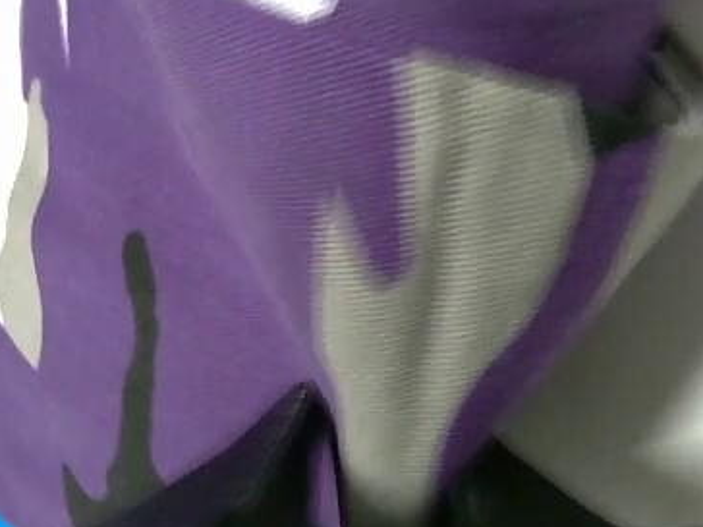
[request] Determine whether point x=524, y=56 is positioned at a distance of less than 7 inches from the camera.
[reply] Yes
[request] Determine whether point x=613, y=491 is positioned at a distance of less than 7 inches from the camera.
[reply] Yes
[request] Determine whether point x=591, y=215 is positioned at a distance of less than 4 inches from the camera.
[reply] Yes
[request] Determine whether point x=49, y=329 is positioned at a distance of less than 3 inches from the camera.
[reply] No
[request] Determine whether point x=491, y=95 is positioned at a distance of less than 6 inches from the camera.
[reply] Yes
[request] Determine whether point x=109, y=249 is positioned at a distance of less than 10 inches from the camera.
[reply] Yes
